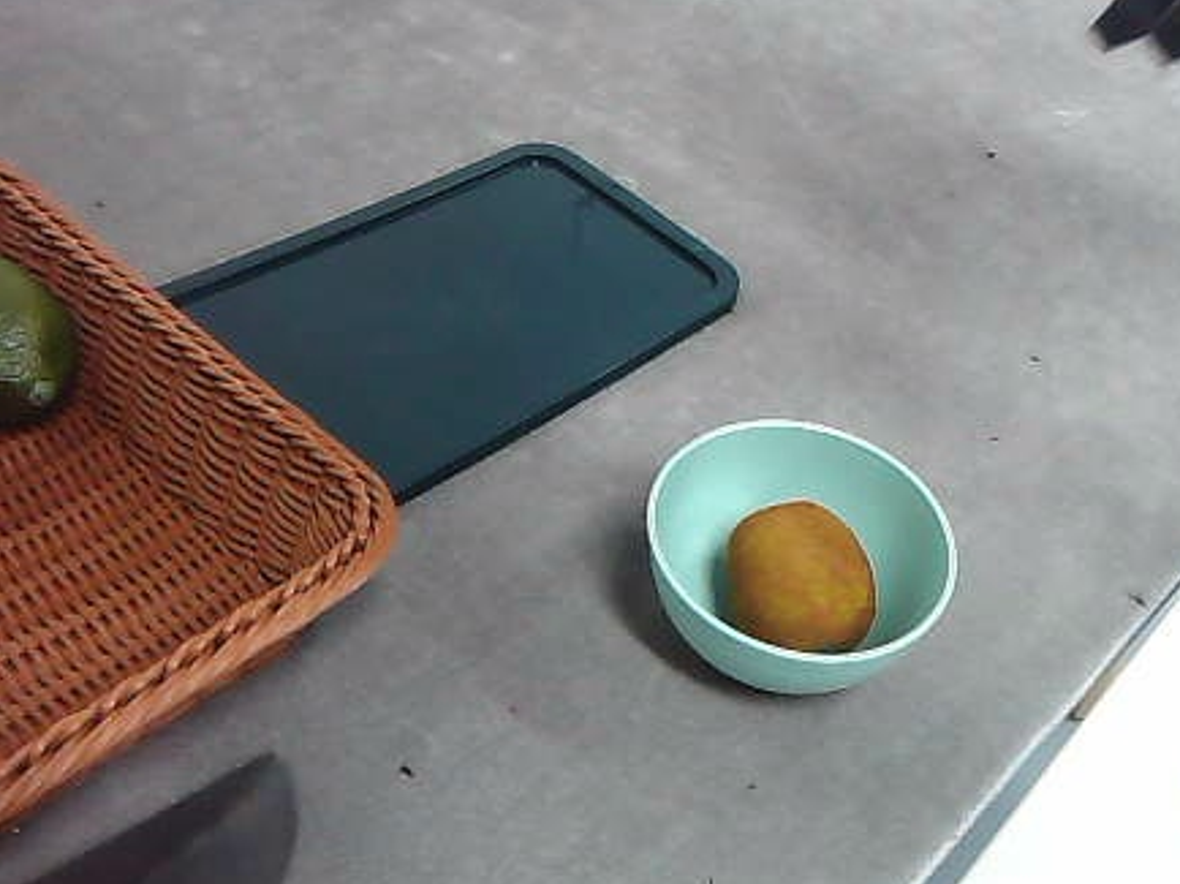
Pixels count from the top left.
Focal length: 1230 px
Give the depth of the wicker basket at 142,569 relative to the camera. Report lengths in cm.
45.4 centimeters
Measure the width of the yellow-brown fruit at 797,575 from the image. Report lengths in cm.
5.7 centimeters
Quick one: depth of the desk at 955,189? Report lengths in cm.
75.5 centimeters
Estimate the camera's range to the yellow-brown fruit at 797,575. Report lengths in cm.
46.4 centimeters
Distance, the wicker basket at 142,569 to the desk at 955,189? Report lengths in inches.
19.9 inches
